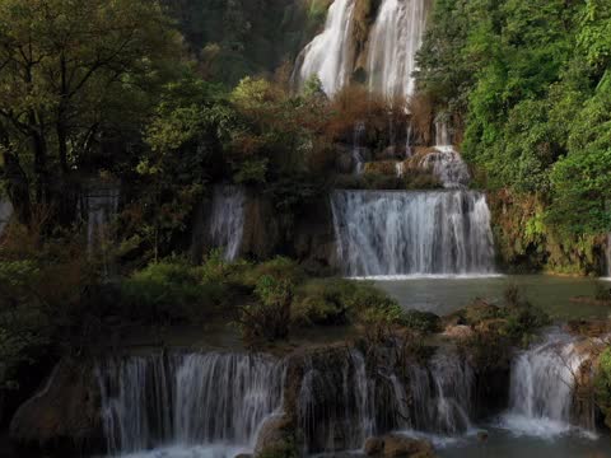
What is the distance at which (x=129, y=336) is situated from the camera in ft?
39.2

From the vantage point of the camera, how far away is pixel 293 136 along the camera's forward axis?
2108cm

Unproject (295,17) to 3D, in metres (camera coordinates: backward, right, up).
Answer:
(-44.71, -0.63, 14.42)

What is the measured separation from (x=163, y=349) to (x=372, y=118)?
59.7 feet

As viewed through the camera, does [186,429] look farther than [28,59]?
No

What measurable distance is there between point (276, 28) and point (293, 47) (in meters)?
3.25

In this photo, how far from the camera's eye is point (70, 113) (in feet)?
50.1

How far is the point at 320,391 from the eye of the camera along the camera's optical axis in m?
9.73

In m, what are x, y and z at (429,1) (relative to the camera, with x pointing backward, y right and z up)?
(-32.68, 6.25, 11.44)

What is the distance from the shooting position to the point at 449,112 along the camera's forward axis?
25.5 meters

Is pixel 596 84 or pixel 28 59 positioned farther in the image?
pixel 596 84

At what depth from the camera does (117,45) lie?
14.4 m

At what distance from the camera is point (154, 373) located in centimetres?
1042

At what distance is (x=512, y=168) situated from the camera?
66.0 ft

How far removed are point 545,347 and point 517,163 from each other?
10725 millimetres

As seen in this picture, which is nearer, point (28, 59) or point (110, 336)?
point (110, 336)

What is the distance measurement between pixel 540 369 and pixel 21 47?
11379 millimetres

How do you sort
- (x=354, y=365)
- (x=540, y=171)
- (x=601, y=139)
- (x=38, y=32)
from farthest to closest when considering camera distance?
(x=540, y=171) → (x=601, y=139) → (x=38, y=32) → (x=354, y=365)

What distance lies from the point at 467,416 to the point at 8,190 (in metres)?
10.4

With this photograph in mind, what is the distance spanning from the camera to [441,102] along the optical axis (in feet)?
86.9

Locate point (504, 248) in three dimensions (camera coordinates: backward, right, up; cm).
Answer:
(-2010, 621, -62)

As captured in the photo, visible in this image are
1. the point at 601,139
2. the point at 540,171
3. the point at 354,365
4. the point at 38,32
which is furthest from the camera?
the point at 540,171

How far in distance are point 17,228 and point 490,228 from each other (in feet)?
45.5
